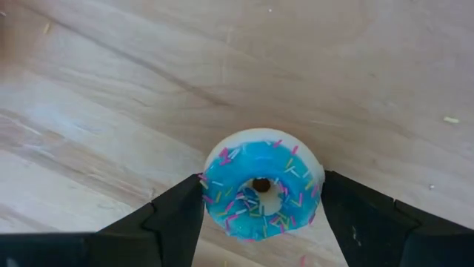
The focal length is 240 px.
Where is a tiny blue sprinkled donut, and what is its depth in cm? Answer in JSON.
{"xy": [258, 194], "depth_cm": 10.4}
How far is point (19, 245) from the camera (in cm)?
3.5
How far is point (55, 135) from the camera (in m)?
0.12
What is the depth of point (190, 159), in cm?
11.3
